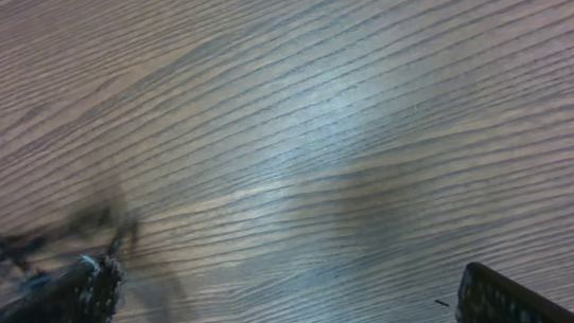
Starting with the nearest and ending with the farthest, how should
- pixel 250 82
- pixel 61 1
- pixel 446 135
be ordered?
pixel 446 135
pixel 250 82
pixel 61 1

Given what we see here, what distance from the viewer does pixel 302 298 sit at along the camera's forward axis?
10.42 inches

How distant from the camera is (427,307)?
9.83 inches

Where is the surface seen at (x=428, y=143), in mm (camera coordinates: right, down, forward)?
(102, -13, 245)

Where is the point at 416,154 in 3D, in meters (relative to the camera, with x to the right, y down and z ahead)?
(0.094, -0.005, 0.247)

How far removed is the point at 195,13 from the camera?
0.885 ft

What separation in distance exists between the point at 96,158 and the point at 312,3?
215 mm

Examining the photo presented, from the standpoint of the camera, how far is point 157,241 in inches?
11.13

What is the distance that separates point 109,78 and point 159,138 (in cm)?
6.6

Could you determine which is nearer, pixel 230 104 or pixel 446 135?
pixel 446 135

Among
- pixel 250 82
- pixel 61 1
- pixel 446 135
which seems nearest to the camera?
pixel 446 135

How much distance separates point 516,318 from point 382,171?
183 mm

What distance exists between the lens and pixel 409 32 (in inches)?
9.61

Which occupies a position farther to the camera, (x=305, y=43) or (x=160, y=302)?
(x=160, y=302)

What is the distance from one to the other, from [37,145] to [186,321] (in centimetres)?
19.6

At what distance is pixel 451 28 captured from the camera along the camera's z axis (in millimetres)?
239

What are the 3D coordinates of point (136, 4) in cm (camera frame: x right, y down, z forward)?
(-12.2, -12.8, 27.8)

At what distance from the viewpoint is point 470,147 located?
9.46 inches

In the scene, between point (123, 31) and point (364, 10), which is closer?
point (364, 10)

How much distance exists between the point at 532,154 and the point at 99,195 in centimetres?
33.4

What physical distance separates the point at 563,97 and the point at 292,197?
0.202 meters

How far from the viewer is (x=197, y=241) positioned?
0.909 feet

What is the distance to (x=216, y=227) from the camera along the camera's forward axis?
0.898ft
